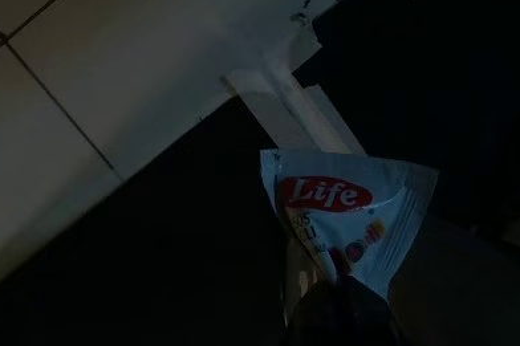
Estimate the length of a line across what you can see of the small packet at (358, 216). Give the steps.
True size ~ 3.7 cm
Endpoints: (264, 184), (414, 236)
Apparent size = sqrt((414 - 264)**2 + (236 - 184)**2) = 159 px
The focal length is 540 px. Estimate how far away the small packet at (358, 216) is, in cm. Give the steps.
Distance = focal length * true size / apparent size = 540 * 3.7 / 159 = 12.6 cm
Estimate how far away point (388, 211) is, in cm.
12.3
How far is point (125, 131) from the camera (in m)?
0.53
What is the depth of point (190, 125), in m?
0.53
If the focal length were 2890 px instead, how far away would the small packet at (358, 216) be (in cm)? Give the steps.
Distance = focal length * true size / apparent size = 2890 * 3.7 / 159 = 67.3 cm
